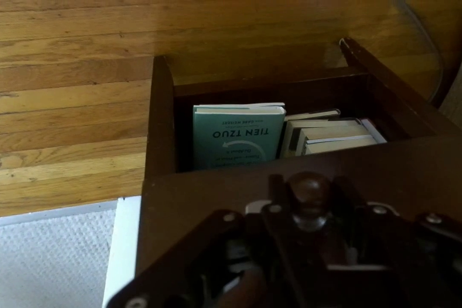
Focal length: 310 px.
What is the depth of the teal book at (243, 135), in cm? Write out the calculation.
True span ≈ 16.0 cm
Endpoints: (193, 137), (279, 135)
Apparent span = √((279 - 193)² + (137 - 135)²) = 86 px
Depth = focal length · true span / apparent span = 310 · 16.0 / 86 = 57.7 cm
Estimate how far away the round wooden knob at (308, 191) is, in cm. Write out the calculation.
True span ≈ 2.5 cm
Endpoints: (308, 171), (308, 218)
Apparent span = 218 - 171 = 47 px
Depth = focal length · true span / apparent span = 310 · 2.5 / 47 = 16.5 cm
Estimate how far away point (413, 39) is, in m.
0.776
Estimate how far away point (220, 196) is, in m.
0.187
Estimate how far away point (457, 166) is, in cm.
20.2
